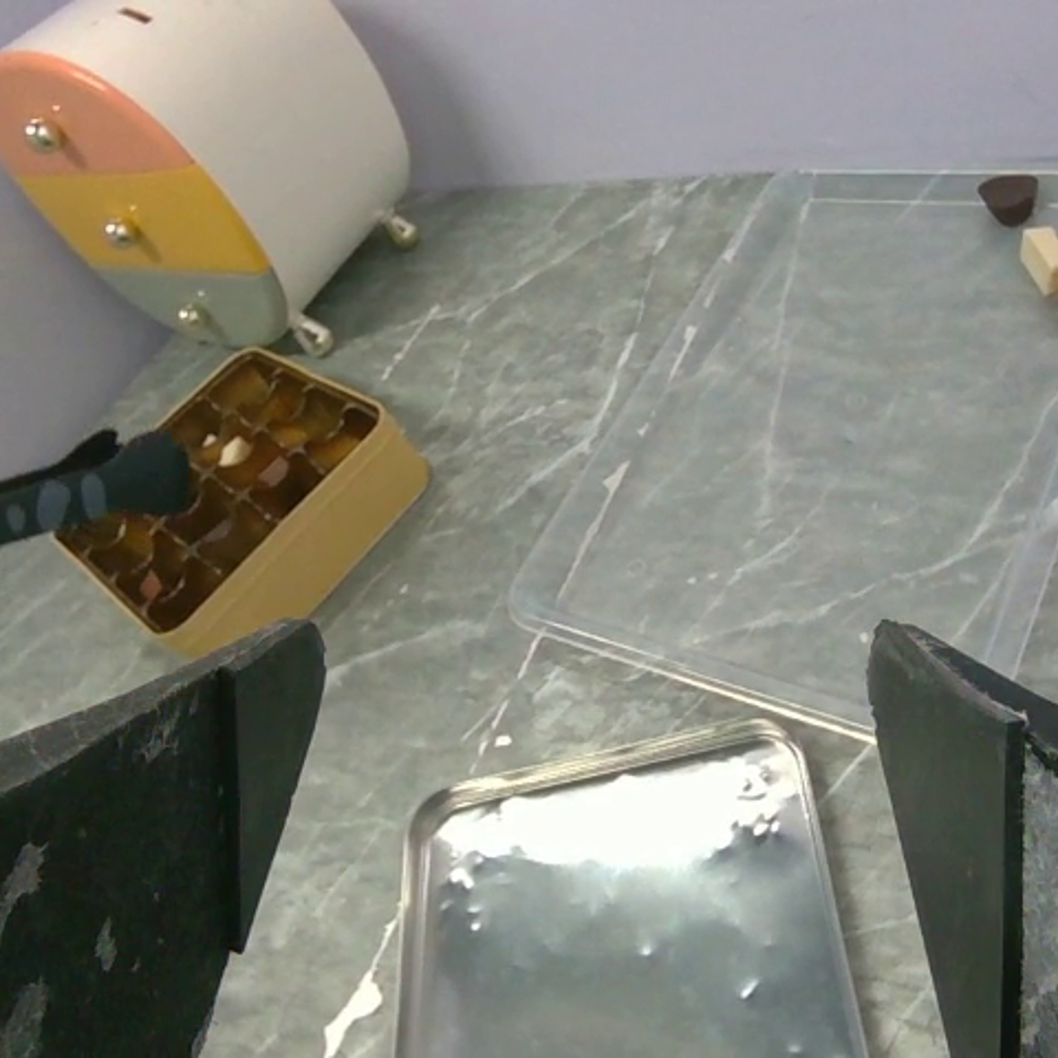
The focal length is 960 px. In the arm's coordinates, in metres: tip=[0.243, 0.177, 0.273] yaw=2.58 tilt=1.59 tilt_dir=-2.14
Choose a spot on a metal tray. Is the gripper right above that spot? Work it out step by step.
Metal tray: at (622, 924)
Where the gripper would land: (872, 1040)
Gap right in the image: about -0.093 m
Gap up in the image: about 0.049 m
Image right, in the arm's axes = (cos(yaw), sin(yaw)) = (cos(2.58), sin(2.58)) = (-0.846, 0.533)
Image up, in the arm's axes = (-sin(yaw), cos(yaw)) = (-0.533, -0.846)
Move = gap right * image right + gap up * image up = -0.093 * (-0.846, 0.533) + 0.049 * (-0.533, -0.846) = (0.053, -0.091) m
New position = tip + move = (0.243, 0.177) + (0.053, -0.091) = (0.296, 0.086) m
Length of the move = sqrt(0.053^2 + (-0.091)^2) = 0.105 m
Lined up (within 0.02 m)? 0.105 >= 0.02, so no
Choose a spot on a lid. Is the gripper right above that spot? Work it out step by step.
Lid: at (829, 479)
Where the gripper would land: (872, 1040)
Gap right in the image: about 0.020 m (measured in the arm's xy plane; from this camera angle, the point appears left of the landing spot)
Gap up in the image: about 0.259 m
Image right, in the arm's axes = (cos(yaw), sin(yaw)) = (cos(2.58), sin(2.58)) = (-0.846, 0.533)
Image up, in the arm's axes = (-sin(yaw), cos(yaw)) = (-0.533, -0.846)
Move = gap right * image right + gap up * image up = 0.020 * (-0.846, 0.533) + 0.259 * (-0.533, -0.846) = (-0.155, -0.208) m
New position = tip + move = (0.243, 0.177) + (-0.155, -0.208) = (0.088, -0.031) m
Length of the move = sqrt((-0.155)^2 + (-0.208)^2) = 0.259 m
Lined up (within 0.02 m)? 0.259 >= 0.02, so no
